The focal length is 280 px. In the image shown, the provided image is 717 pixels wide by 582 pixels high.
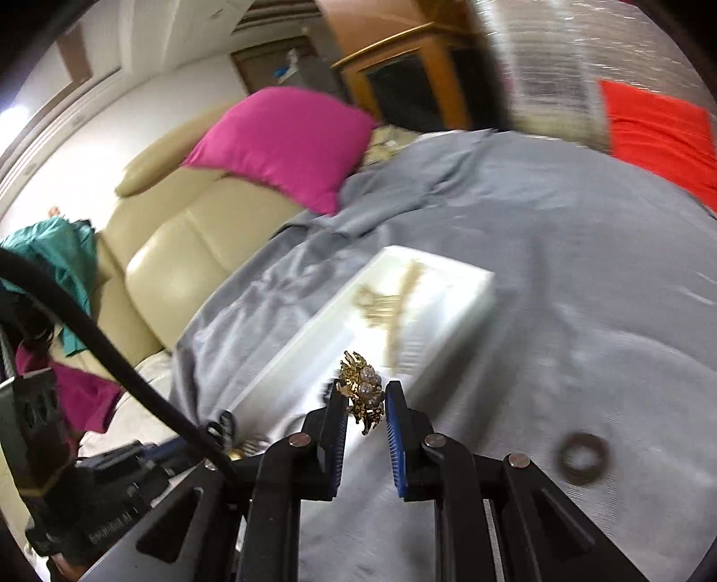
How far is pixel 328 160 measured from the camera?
0.522 m

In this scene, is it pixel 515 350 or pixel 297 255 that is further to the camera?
pixel 297 255

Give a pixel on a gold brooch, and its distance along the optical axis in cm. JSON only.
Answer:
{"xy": [364, 390], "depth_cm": 11.7}

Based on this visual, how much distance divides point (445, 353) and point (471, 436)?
0.239 feet

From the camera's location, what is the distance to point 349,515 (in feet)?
0.571

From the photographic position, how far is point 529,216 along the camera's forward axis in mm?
363

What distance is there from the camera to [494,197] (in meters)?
0.451

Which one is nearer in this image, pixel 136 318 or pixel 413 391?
pixel 413 391

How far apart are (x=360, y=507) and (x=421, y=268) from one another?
9.48 inches

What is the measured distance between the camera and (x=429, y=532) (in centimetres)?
14.7

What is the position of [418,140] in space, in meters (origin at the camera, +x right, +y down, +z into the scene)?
(0.132, -0.417, 0.552)

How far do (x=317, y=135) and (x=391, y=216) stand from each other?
0.858 ft

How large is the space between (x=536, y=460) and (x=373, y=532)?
133 millimetres

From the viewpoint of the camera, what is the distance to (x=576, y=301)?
0.765 feet

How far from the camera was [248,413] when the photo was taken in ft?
0.889

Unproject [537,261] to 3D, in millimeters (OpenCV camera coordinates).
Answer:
(212, -65, 281)

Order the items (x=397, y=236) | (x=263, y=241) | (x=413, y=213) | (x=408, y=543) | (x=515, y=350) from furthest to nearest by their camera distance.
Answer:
1. (x=263, y=241)
2. (x=413, y=213)
3. (x=397, y=236)
4. (x=515, y=350)
5. (x=408, y=543)

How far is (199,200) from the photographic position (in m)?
0.522
